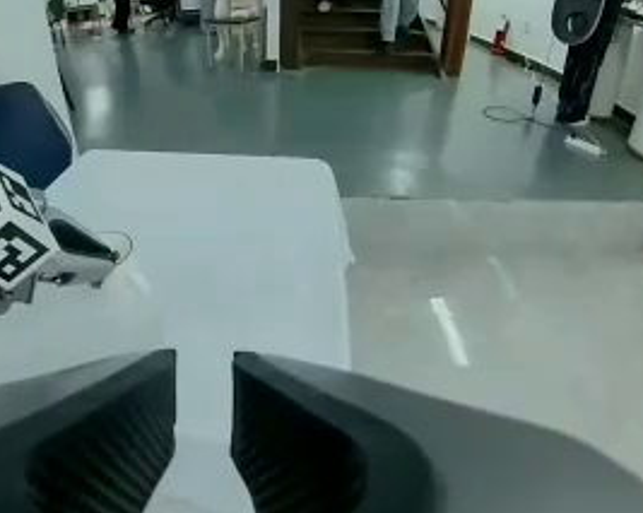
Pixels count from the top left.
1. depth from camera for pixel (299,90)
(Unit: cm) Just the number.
243.8
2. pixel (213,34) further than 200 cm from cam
Yes.
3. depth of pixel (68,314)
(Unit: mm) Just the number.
460
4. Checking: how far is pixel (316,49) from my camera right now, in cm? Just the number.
283.8
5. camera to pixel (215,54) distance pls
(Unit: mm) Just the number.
3003
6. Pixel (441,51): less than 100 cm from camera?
No.
